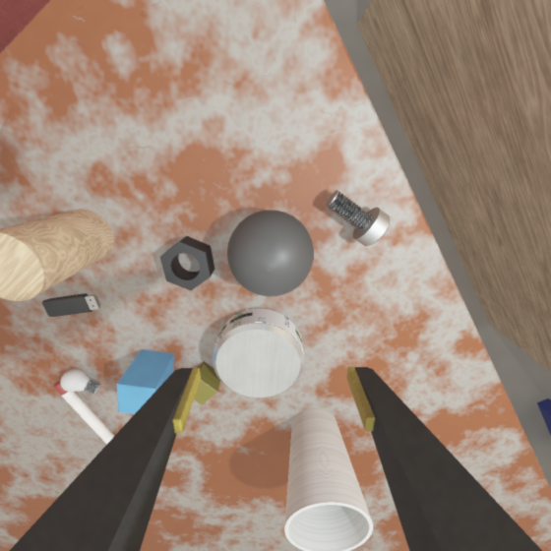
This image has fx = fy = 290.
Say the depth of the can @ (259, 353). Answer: 25.6 centimetres.
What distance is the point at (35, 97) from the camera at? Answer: 21.2 centimetres.
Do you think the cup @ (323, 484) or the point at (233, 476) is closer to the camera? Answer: The cup @ (323, 484).
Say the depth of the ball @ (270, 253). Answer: 18.9 centimetres.
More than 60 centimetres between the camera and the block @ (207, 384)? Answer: No.
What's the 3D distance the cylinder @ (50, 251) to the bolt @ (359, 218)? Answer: 21.6 centimetres.
